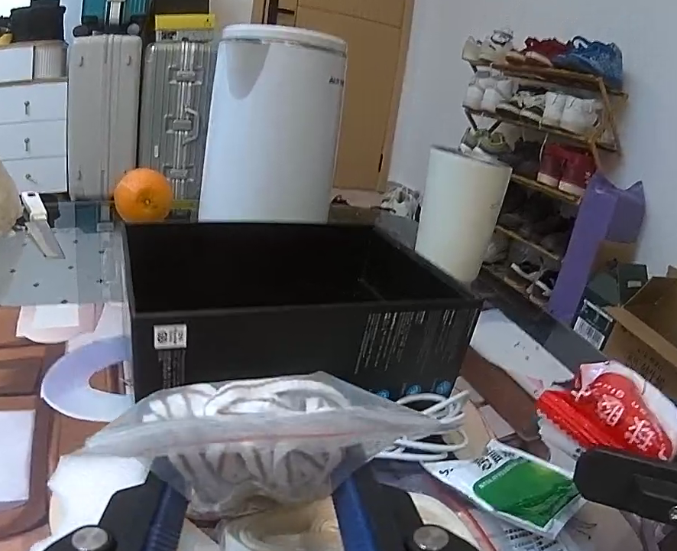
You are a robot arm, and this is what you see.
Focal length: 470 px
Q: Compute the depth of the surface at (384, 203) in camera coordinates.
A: It's roughly 96.5 in from the lens.
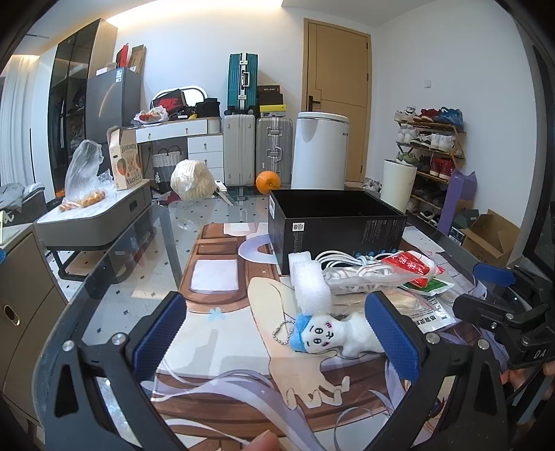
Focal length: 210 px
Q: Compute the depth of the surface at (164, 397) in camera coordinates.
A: It's roughly 4.2 in from the lens.
